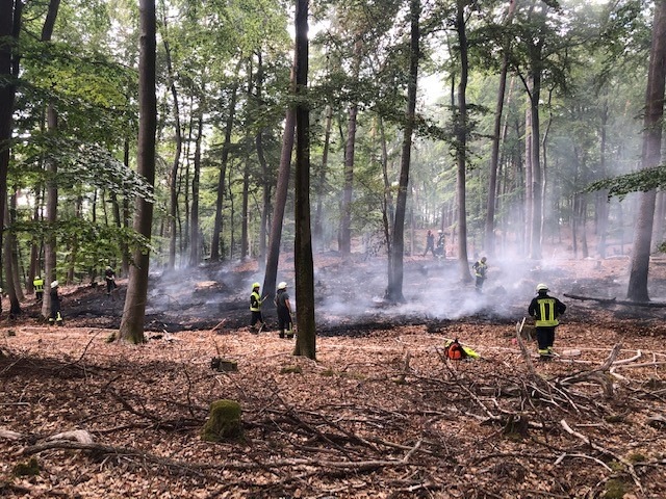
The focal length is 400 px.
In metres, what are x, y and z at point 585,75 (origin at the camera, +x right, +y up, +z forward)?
(15.66, 10.82, 25.03)

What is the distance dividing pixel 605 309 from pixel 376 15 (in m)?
12.7

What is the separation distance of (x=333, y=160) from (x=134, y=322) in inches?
1343

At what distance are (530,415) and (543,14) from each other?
63.7 ft

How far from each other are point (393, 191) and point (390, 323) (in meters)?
5.05

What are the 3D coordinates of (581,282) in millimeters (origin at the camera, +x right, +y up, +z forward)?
(11363, -1501, 18469)

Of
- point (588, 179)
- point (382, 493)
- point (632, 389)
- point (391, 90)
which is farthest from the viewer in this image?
point (588, 179)

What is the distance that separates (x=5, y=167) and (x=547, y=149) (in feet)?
106

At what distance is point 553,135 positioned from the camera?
1146 inches

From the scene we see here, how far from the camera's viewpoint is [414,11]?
13.8m

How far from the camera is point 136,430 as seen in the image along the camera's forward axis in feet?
14.2

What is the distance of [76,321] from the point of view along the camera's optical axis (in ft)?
51.2

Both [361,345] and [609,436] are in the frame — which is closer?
[609,436]

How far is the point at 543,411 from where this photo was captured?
17.1 ft

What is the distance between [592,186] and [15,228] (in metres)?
11.5

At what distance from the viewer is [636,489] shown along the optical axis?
3.41 m

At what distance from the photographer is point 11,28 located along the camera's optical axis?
21.4 feet

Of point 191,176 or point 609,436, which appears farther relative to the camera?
point 191,176

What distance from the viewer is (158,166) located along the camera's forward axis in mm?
22641

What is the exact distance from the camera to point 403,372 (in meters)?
6.61

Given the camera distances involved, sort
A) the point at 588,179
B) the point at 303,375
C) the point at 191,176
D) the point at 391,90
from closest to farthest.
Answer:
the point at 303,375, the point at 391,90, the point at 588,179, the point at 191,176

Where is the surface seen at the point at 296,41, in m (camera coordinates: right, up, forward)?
(-0.80, 4.53, 8.76)

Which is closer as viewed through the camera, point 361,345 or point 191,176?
point 361,345
